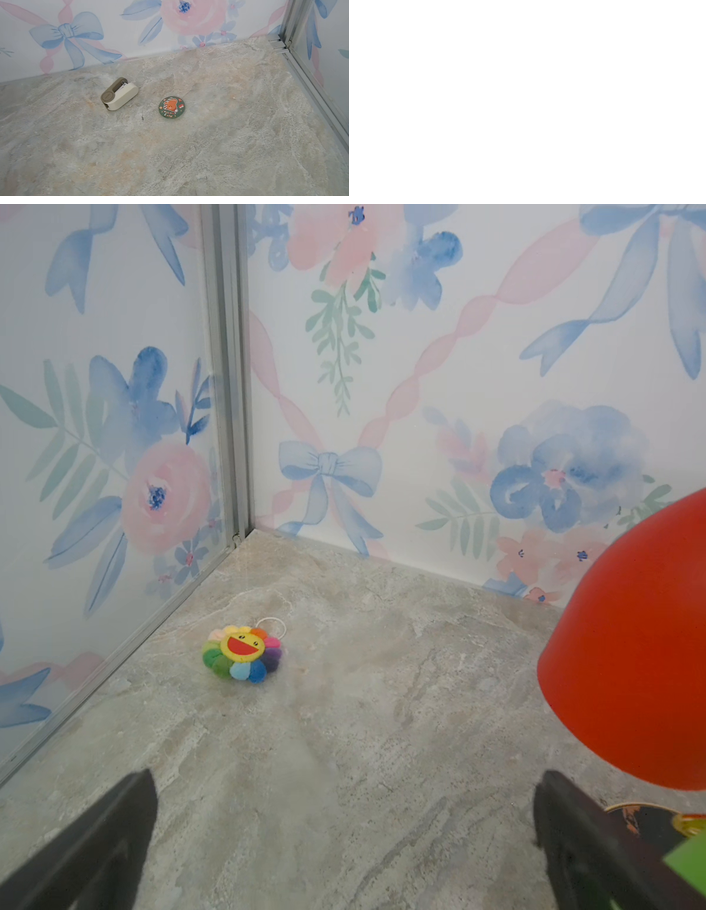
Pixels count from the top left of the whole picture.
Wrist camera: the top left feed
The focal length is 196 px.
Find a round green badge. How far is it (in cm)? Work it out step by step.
Pixel: (170, 107)
Edge pixels: (158, 107), (185, 107)
Span in pixels = 185 − 158 = 27 px
True span ≈ 5.0 cm
Depth = focal length × true span / span in pixels = 196 × 5.0 / 27 = 36.3 cm
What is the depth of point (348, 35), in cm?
35.2
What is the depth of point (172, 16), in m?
0.432
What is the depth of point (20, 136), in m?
0.360
